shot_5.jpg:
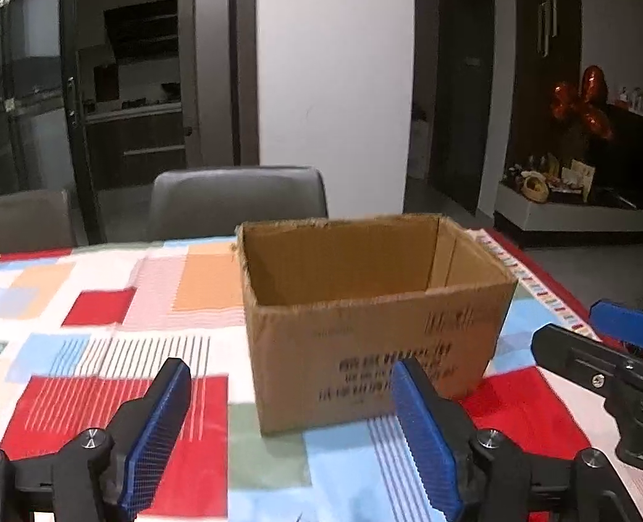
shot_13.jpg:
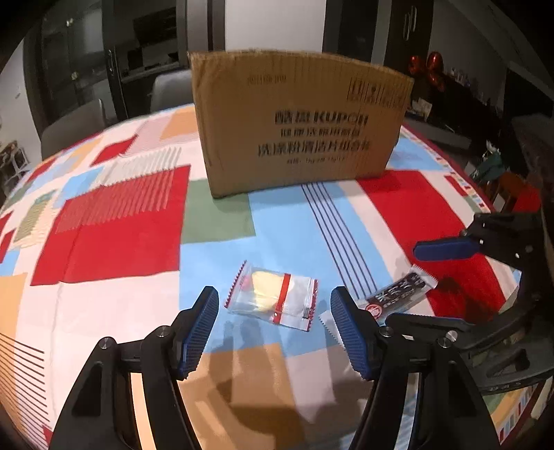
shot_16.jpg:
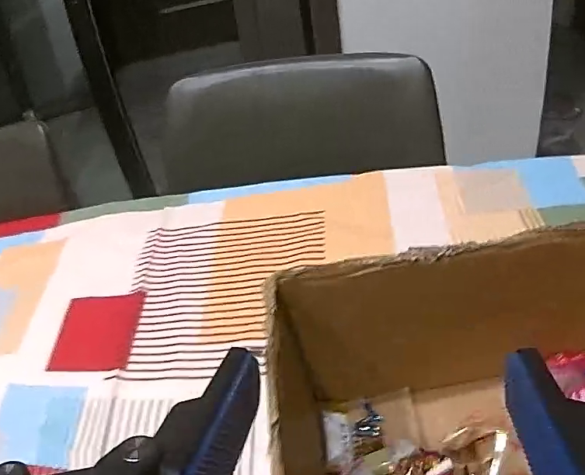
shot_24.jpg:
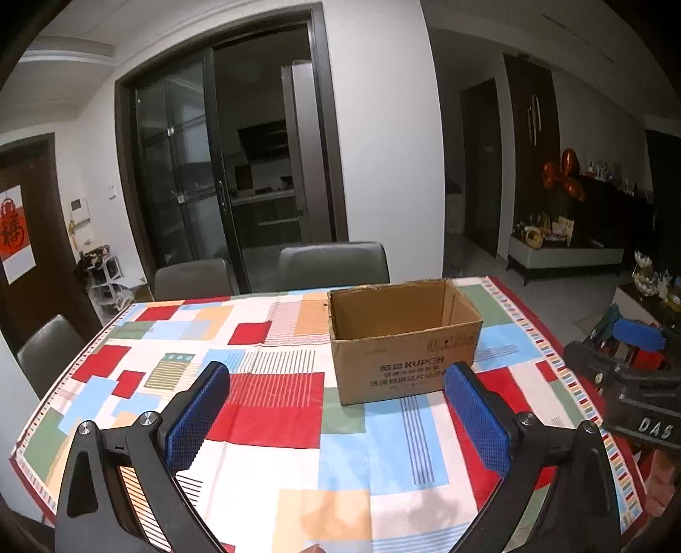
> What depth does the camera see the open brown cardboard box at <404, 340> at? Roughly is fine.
1 foot
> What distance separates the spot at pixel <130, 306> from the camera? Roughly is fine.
3 feet
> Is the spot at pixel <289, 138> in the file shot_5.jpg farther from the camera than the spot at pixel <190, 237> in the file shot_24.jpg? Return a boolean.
false
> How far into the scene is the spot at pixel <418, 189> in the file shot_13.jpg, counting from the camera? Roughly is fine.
1 foot
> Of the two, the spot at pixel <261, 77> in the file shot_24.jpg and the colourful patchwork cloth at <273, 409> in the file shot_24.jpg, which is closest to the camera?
the colourful patchwork cloth at <273, 409> in the file shot_24.jpg
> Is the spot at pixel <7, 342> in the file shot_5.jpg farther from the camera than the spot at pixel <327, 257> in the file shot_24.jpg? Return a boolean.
false
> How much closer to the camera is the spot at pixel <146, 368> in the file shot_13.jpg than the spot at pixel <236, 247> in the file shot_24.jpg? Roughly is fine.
5 feet
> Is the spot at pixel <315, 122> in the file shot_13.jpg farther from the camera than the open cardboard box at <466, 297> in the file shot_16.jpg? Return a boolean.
false
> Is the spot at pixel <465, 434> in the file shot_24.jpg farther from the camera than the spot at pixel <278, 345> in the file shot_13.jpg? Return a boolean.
true
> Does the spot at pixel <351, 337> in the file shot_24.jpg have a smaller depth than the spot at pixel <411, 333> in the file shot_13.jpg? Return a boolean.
false
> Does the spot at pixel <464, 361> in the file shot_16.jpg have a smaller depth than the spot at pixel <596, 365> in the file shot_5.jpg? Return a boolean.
false
